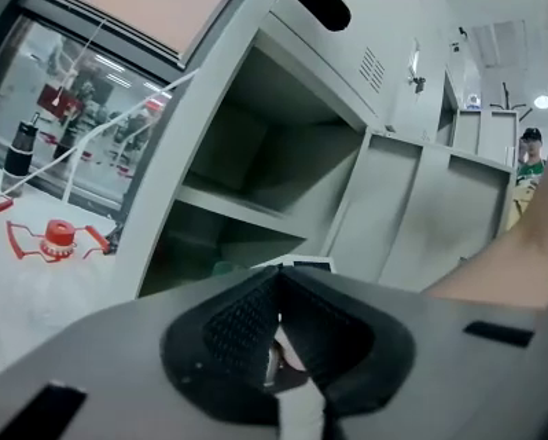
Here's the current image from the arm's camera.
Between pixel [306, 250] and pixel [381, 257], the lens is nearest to pixel [381, 257].
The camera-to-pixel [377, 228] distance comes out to 31.6 cm.
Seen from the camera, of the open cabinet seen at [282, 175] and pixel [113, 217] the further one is pixel [113, 217].
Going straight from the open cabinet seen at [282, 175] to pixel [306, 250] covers 21.1 cm.
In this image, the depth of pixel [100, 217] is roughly 69.4 cm.
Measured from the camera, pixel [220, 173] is 61.6 cm away.
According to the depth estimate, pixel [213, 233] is 68.8 cm from the camera.
